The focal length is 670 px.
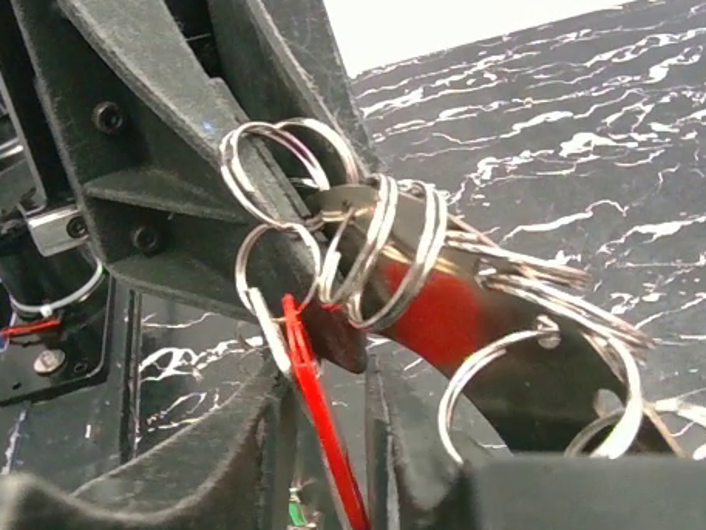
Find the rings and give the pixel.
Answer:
(374, 248)

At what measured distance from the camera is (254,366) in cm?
39.9

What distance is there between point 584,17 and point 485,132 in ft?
0.869

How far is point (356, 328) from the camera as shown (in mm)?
111

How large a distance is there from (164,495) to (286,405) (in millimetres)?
49

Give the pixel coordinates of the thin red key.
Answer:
[328, 442]

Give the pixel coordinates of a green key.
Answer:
(300,521)

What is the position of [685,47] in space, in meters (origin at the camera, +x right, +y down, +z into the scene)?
(0.316, -0.207, 0.634)

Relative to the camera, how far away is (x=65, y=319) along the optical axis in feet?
1.499

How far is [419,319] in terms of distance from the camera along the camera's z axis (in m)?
0.100

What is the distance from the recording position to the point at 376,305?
0.103 m

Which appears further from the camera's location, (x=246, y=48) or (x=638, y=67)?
(x=638, y=67)

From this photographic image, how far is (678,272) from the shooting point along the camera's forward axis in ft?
1.298

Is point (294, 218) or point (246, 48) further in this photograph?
point (246, 48)

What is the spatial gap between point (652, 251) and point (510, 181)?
126 mm

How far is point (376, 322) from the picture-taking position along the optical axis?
102 millimetres

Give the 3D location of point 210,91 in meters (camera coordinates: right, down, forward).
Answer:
(-0.026, -0.032, 0.126)

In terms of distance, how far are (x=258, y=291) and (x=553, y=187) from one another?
0.400m

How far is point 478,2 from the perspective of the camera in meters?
0.729

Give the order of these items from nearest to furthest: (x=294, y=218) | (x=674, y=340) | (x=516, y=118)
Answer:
(x=294, y=218)
(x=674, y=340)
(x=516, y=118)
